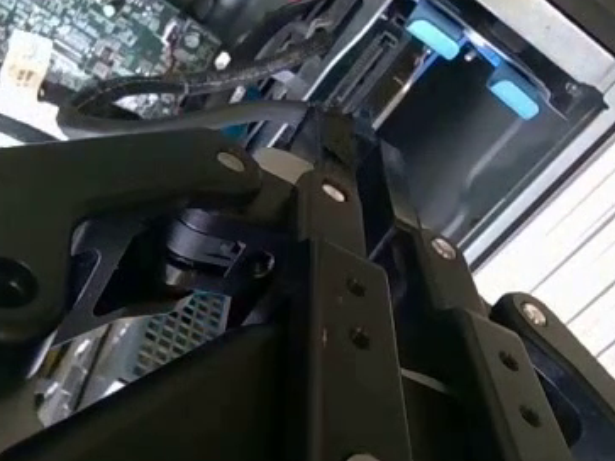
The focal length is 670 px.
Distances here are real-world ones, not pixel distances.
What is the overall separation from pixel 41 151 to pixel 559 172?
0.157 meters

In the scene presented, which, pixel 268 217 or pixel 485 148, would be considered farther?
pixel 485 148

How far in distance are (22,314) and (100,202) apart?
0.073ft

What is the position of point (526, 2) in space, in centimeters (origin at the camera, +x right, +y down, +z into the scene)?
(5.7, -5.9, 16.9)

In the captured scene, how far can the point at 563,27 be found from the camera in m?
0.173

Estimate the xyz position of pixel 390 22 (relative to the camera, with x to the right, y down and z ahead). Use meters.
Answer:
(0.024, -0.061, 0.191)

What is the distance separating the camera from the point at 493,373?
87mm

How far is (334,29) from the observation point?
222mm

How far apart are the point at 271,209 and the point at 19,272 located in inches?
1.79

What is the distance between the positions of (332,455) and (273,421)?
0.48 inches

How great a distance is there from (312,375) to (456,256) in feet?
0.189

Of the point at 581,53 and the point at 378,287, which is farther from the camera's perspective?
the point at 581,53

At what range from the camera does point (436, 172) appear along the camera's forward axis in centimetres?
26.6

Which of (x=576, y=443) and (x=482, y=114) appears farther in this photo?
(x=482, y=114)

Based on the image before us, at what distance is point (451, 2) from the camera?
0.187 metres

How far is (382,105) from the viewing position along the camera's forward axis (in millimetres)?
206

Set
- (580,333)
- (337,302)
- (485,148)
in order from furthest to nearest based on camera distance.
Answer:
(580,333) → (485,148) → (337,302)

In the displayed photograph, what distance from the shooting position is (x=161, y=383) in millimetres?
74

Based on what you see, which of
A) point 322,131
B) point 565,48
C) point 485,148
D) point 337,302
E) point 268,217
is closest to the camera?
point 337,302

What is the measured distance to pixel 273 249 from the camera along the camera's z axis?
0.107 metres

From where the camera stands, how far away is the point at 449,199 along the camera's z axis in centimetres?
24.7

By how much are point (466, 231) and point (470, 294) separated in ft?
0.373

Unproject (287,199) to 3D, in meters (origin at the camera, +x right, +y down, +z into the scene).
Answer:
(-0.003, -0.005, 0.114)
